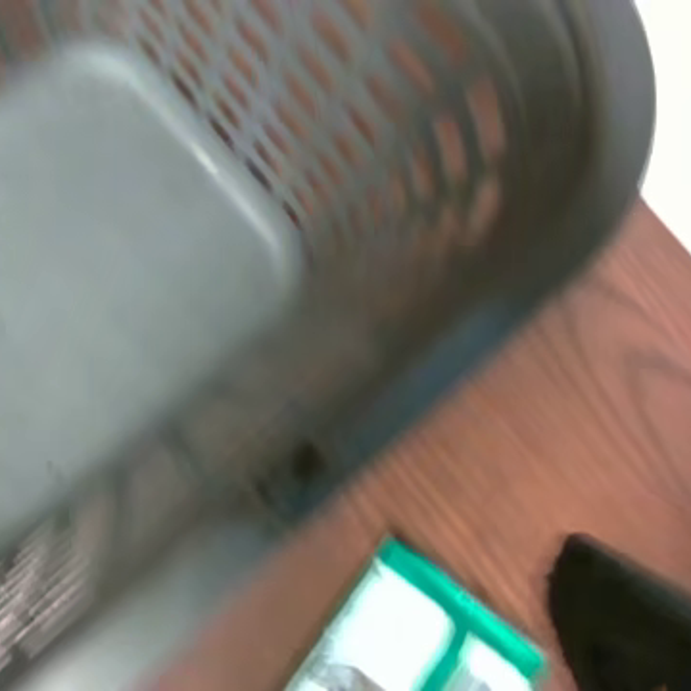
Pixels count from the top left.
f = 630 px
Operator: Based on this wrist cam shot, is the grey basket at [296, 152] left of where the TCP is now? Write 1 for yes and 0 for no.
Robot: 0
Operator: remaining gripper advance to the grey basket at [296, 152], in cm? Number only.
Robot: 30.5
